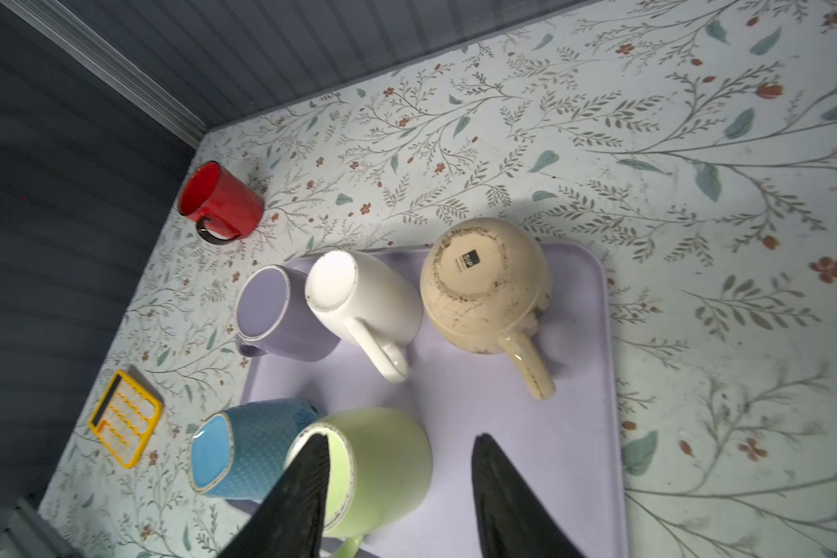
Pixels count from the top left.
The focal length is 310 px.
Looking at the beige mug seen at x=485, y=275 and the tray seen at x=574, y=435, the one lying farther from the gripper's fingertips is the tray.
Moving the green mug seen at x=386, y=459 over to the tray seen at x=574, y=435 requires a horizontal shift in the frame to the right.
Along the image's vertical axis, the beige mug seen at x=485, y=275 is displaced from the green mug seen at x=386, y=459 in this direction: up.
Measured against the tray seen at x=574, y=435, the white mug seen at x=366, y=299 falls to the left in the image.
